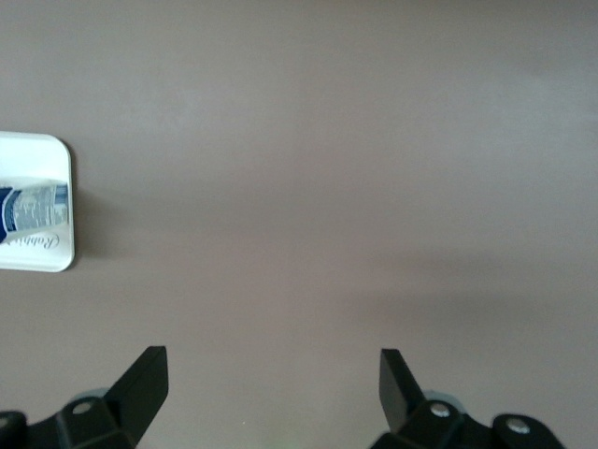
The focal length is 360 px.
What's the depth of point [579, 38] in this frame?
a. 1673 millimetres
b. 2978 millimetres
c. 940 millimetres
d. 528 millimetres
d
What's the depth of point [554, 26] in this frame?
a. 526 millimetres
b. 260 millimetres
a
What's the depth of point [241, 235] in this frame?
a. 587 millimetres
b. 1045 millimetres
c. 1860 millimetres
a
What's the depth of point [192, 166] in this frame?
a. 395 millimetres
b. 569 millimetres
b
What's the depth of point [338, 311] in this frame?
a. 919 millimetres
b. 606 millimetres
c. 1395 millimetres
b
